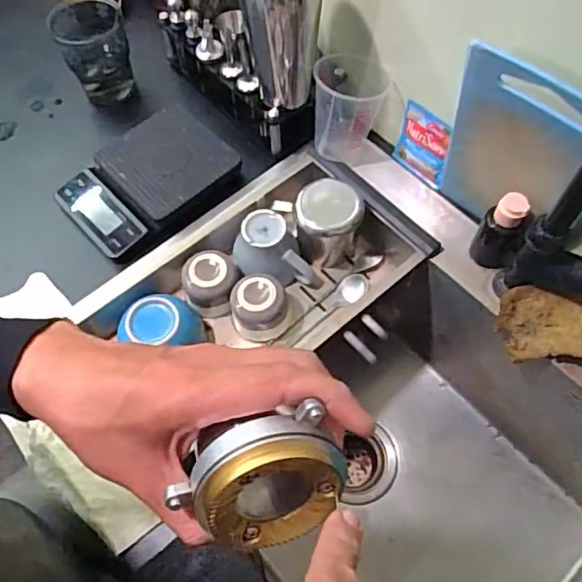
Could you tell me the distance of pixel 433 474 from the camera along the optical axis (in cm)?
70.9

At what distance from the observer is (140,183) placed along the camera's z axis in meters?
0.657

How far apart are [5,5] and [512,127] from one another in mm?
791

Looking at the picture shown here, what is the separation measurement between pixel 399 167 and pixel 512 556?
1.604 ft

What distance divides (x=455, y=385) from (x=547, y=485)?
0.161 meters

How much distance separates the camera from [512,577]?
2.114 feet

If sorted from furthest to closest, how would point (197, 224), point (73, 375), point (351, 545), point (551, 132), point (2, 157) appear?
point (2, 157)
point (197, 224)
point (551, 132)
point (73, 375)
point (351, 545)

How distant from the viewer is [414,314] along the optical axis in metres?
0.827

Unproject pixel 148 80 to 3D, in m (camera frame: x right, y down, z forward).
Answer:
(-0.215, -0.319, 0.839)

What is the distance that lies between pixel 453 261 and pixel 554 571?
378 mm

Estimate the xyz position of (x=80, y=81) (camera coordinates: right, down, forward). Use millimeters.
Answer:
(-282, -281, 742)

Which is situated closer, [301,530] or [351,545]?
[351,545]

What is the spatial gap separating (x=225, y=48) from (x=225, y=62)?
0.016 m

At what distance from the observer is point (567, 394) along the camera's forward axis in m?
0.574

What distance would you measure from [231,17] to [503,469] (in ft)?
2.161

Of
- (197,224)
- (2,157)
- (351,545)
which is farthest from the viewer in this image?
(2,157)

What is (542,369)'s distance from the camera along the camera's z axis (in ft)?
1.898

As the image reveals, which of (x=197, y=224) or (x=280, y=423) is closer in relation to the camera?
(x=280, y=423)

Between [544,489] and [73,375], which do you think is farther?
[544,489]

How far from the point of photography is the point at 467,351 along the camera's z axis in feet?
2.224

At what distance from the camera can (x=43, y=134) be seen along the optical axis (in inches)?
28.90

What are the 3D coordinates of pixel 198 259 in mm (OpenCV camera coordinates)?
(-103, -35, 619)

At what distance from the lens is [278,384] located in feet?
0.805
